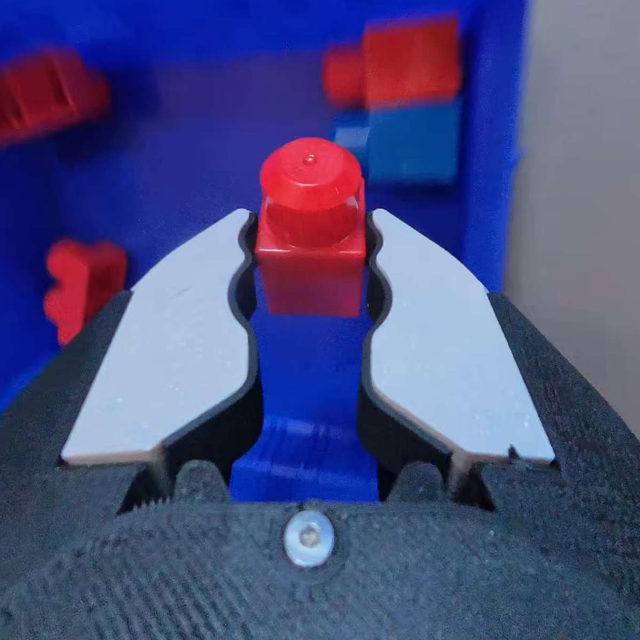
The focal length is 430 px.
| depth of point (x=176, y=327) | 85 millimeters |
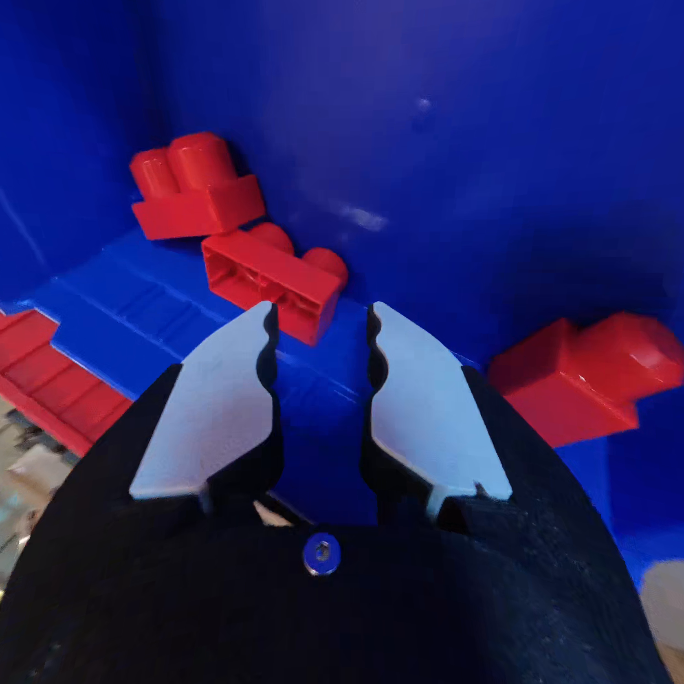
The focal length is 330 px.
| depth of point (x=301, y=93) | 119 millimeters |
